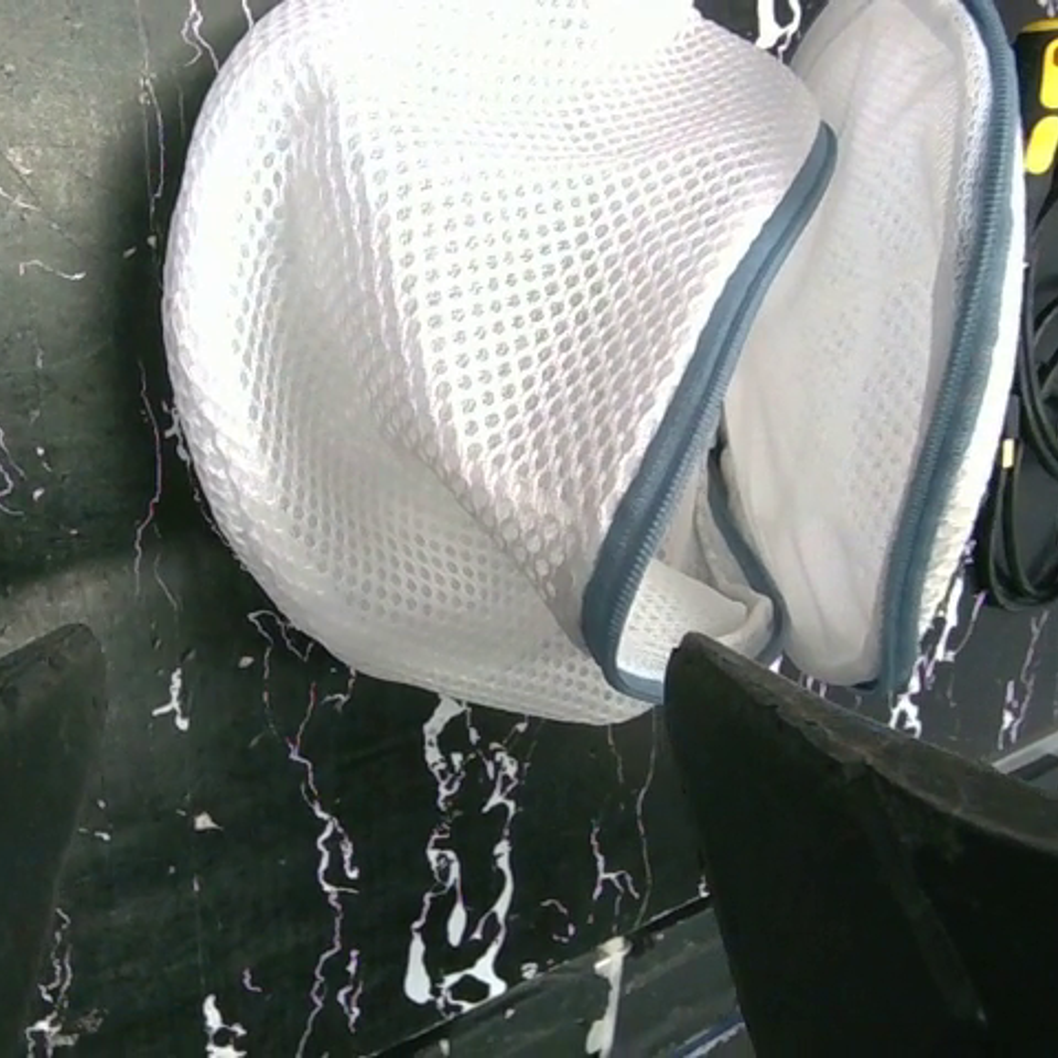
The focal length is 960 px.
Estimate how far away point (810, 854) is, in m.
0.099
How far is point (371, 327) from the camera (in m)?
0.160
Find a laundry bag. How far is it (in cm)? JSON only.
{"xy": [598, 263], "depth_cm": 15.5}
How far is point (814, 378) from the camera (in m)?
0.181
